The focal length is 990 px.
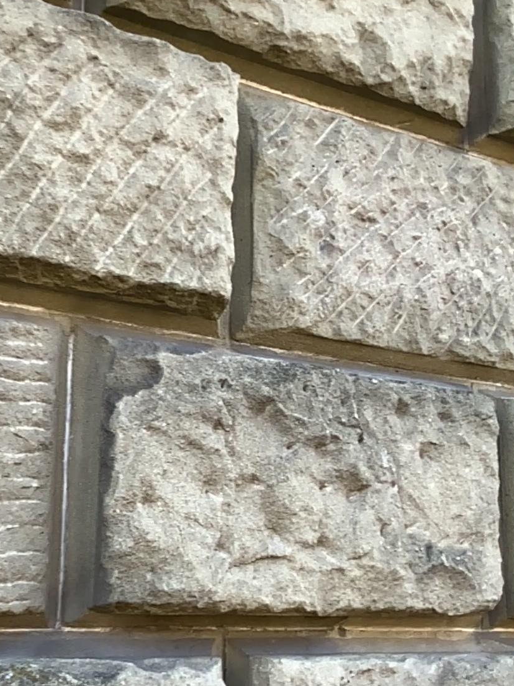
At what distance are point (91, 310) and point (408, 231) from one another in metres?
0.70

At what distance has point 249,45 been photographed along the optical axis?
184cm

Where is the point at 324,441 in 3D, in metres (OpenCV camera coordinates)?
(0.12, 0.17, 1.69)

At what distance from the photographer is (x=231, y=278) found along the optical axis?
1.73m

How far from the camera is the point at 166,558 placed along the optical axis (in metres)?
1.47

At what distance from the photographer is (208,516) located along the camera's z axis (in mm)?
1528

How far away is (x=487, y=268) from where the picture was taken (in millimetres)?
2092

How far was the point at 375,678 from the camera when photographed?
167 cm

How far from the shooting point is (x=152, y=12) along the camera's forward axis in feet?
5.68

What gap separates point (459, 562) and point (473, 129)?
95 cm

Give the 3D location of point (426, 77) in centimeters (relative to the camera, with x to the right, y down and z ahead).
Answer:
(34, -54, 209)

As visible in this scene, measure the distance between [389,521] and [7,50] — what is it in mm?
1000

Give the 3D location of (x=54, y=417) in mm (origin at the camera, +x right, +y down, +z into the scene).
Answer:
(-321, 119, 1541)

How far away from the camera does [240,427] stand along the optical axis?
159cm

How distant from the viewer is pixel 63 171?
152 cm
